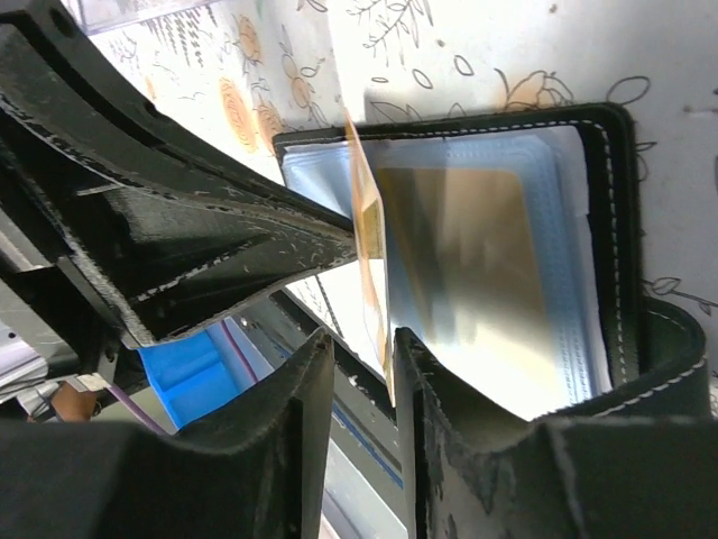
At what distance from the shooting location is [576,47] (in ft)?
0.291

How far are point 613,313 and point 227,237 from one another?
11.6cm

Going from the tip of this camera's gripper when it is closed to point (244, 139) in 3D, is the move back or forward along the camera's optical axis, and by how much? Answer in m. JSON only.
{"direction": "forward", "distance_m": 0.109}

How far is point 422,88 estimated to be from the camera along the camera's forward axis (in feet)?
0.418

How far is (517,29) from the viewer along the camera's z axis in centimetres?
9.7

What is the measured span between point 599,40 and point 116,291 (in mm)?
140

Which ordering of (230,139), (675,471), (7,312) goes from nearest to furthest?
(675,471), (7,312), (230,139)

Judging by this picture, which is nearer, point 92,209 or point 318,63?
point 92,209

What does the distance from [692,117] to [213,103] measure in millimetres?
247

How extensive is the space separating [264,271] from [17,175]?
0.260 ft

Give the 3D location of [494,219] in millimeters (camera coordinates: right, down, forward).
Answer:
(33, -12, 118)

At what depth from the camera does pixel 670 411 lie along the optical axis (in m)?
0.082

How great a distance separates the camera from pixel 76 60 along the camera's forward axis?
0.132 metres

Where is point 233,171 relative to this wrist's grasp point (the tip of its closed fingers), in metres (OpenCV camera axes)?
(-0.042, -0.052, 0.011)

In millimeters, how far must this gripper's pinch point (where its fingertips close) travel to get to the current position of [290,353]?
251

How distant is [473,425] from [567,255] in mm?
49

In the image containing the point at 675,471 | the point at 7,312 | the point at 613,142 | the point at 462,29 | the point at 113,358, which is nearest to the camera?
the point at 675,471

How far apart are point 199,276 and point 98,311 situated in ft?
0.108

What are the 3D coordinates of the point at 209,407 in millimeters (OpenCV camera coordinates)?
(-250, 230, 810)

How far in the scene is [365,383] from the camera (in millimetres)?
283

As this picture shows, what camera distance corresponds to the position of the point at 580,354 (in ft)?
0.377

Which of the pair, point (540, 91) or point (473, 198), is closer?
point (540, 91)

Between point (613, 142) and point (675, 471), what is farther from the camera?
point (613, 142)

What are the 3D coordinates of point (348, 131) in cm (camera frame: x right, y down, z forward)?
(-0.4, -4.6, 16.2)

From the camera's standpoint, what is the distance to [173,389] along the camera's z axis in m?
0.773

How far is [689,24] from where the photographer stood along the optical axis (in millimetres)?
72

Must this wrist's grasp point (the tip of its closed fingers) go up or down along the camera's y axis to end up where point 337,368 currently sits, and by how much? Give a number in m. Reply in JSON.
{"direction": "down", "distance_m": 0.042}
